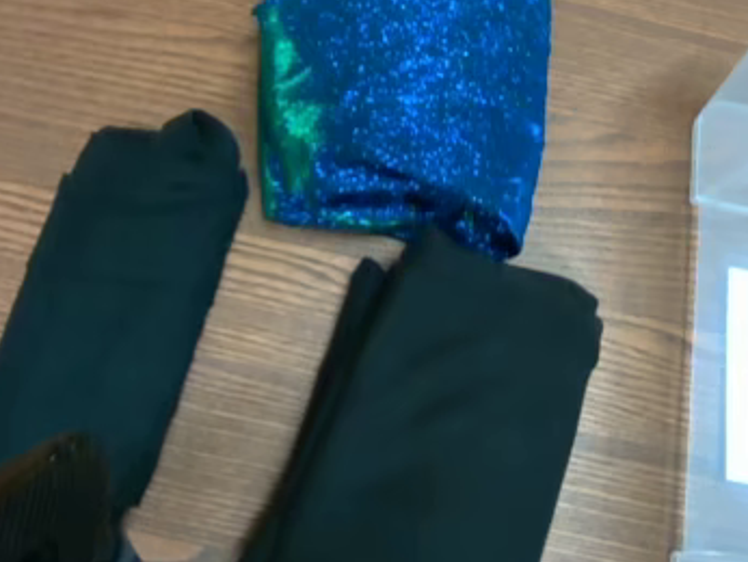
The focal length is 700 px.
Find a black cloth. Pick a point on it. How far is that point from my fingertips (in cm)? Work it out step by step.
Where the fingertips would meet: pixel (433, 470), depth ≈ 9.5 cm
Black cloth: pixel (403, 526), depth ≈ 31.6 cm
Ahead = object depth - fingertip depth = 31.6 - 9.5 = 22.1 cm
Right of the fingertips ≈ -1.6 cm
Down from the fingertips ≈ 10.3 cm
Straight-line distance = √(ahead² + right² + down²) = √(22.1² + (-1.6)² + 10.3²) = 24.4 cm
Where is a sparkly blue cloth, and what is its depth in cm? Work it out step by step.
Location: (403, 14)
Opposite edges: (263, 63), (545, 84)
Size in pixels = √((545 - 263)² + (84 - 63)²) = 283 px
True size ≈ 15.9 cm
Distance from the camera = focal length · true size / size in pixels = 700 · 15.9 / 283 = 39.3 cm
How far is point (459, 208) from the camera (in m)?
0.37
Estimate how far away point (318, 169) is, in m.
0.35
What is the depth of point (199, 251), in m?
0.37
